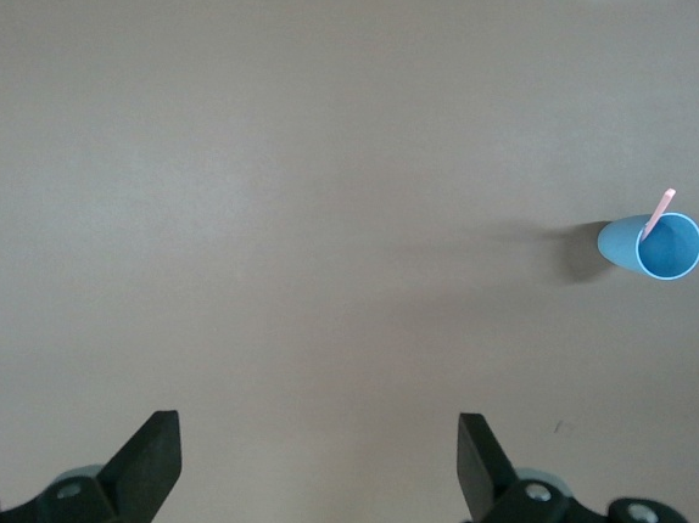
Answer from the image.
Input: I need to know if the point at [322, 23] is closer than 90 centimetres to the camera.
Output: Yes.
Input: In the actual world, the point at [189, 462] is how far from the point at [273, 33]? Use cm. Use a full sentence.
Output: From the point at [189, 462] to the point at [273, 33] it is 58.4 centimetres.
Input: Estimate the real-world distance between the point at [162, 369] and the point at [279, 369]. Use cm. Use a full sentence.
Output: The segment joining the point at [162, 369] and the point at [279, 369] has a length of 15.8 centimetres.
Input: what is distance of the point at [162, 369] to the camera
Use cm. Use a full sentence.
Output: The distance from the camera to the point at [162, 369] is 63.3 centimetres.
